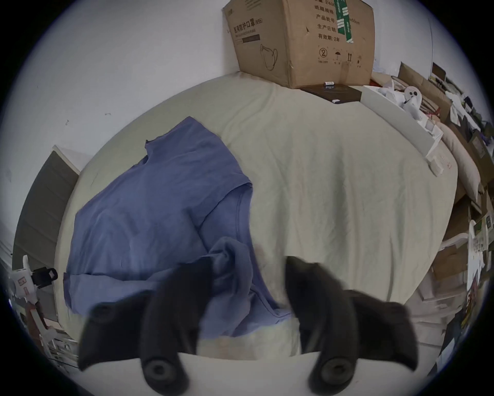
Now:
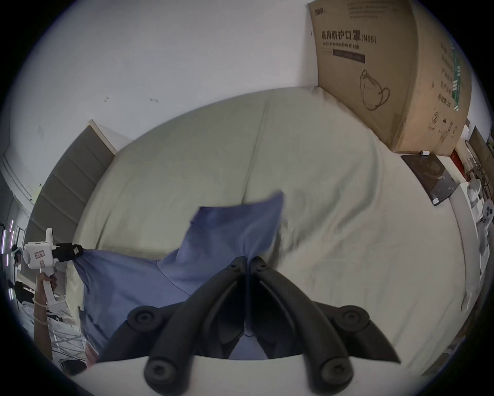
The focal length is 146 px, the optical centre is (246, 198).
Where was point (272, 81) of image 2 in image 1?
[201, 77]
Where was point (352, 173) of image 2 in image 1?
[250, 103]
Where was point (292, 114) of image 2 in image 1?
[213, 91]
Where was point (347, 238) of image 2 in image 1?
[246, 127]
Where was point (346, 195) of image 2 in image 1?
[244, 112]
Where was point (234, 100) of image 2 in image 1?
[172, 97]
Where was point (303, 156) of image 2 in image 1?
[216, 107]
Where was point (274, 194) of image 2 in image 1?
[196, 127]
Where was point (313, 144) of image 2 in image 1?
[224, 99]
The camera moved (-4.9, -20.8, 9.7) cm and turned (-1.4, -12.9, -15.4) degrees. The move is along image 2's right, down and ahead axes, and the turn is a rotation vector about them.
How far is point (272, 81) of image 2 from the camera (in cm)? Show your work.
Same point in image 1: (201, 77)
Lens distortion: too large to triangulate
Depth by eye ≈ 60.1 cm
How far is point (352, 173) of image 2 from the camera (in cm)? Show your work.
Same point in image 1: (250, 103)
Lens distortion: too large to triangulate
Depth by eye ≈ 24.0 cm
